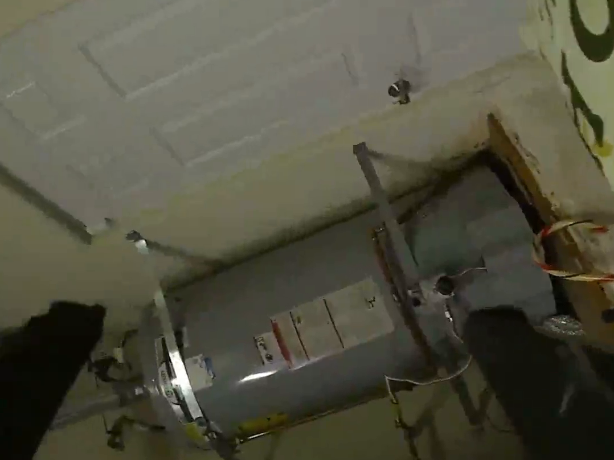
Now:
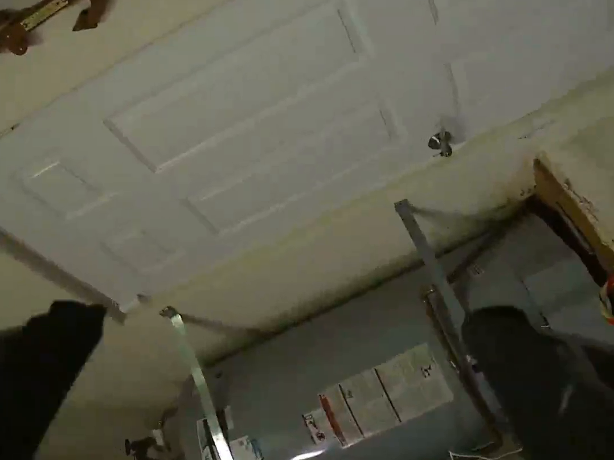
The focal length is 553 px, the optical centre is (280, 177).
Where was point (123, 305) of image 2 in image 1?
[91, 227]
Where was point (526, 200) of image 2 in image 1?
[478, 152]
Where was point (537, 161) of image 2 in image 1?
[491, 115]
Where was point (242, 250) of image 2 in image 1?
[206, 182]
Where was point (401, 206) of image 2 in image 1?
[358, 150]
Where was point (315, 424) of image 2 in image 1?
[265, 346]
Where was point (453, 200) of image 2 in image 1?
[408, 147]
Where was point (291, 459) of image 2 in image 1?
[242, 379]
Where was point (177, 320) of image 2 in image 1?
[142, 245]
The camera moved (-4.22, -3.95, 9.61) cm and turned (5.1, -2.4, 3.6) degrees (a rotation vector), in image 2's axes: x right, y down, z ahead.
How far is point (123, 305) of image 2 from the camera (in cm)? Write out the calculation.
Match in image 1: (91, 227)
Lens distortion: small
Without the rotation = (91, 227) rotated by (-5.1, 2.4, -3.6) degrees = (119, 287)
Disparity in y = 287 − 305 = -18 px
Pixels from centre = 287 − 177 = 110 px
Depth = (focal length × move down − pixels from centre × move ahead) / disparity = (553 × (-3.95) − 110 × 9.61) / (-18) = (-2184.35 − 1057.1) / (-18) = -3241.45 / (-18) = 180.1 cm
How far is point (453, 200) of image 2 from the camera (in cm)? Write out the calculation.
Match in image 1: (408, 147)
Lens distortion: small
Without the rotation = (408, 147) rotated by (-5.1, 2.4, -3.6) degrees = (432, 187)
Disparity in x = 432 − 453 = -21 px
Pixels from centre = 432 − 280 = 152 px
Depth = (focal length × move right − pixels from centre × move ahead) / disparity = (553 × (-4.22) − 152 × 9.61) / (-21) = (-2333.66 − 1460.72) / (-21) = -3794.38 / (-21) = 180.7 cm
